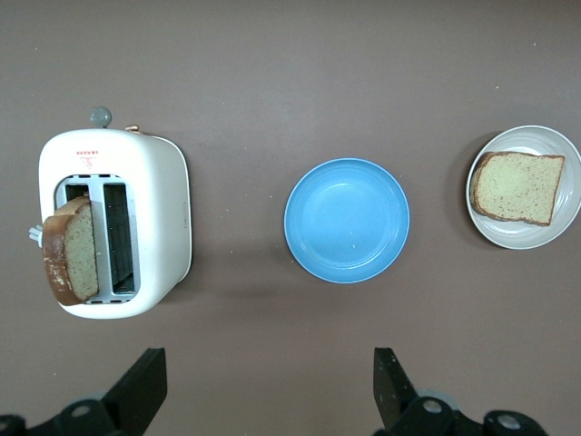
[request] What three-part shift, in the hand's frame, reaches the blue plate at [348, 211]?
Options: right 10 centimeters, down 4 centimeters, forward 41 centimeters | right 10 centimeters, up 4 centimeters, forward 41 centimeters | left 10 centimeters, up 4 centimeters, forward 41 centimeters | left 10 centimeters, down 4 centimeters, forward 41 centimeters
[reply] right 10 centimeters, up 4 centimeters, forward 41 centimeters
